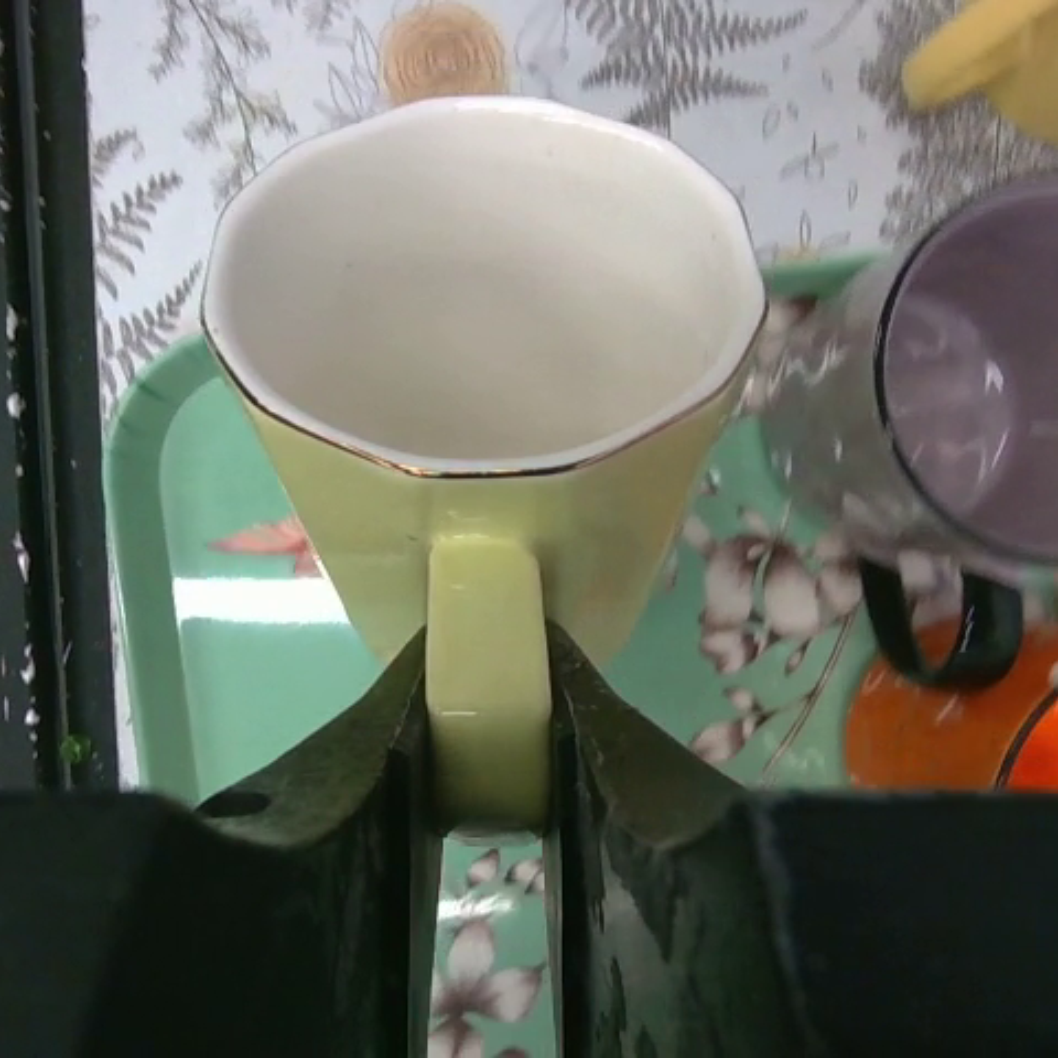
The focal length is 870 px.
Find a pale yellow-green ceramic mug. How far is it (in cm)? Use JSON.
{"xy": [481, 309], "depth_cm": 16.3}
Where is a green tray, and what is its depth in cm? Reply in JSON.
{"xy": [247, 655], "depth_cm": 27.3}
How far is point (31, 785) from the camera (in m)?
0.275
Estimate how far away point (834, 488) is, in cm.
23.5
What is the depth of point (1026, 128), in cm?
28.1
